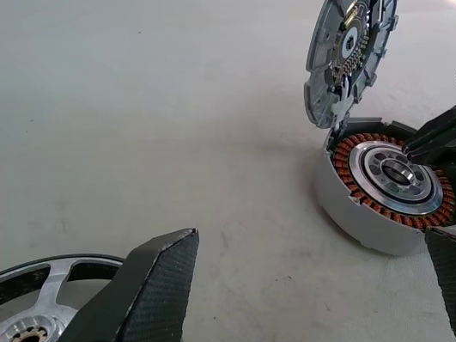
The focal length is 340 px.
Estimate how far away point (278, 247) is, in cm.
18.4
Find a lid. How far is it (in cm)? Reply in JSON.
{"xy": [354, 27], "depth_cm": 17.6}
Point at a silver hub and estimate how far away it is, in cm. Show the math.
Pixel: (407, 188)
Edge pixels: (352, 149), (437, 208)
Size in the image = √((437 − 352)² + (208 − 149)²) = 103 px
True size ≈ 6.0 cm
Depth = focal length × true size / size in the image = 340 × 6.0 / 103 = 19.8 cm
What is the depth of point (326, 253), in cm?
18.6
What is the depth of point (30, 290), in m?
0.130
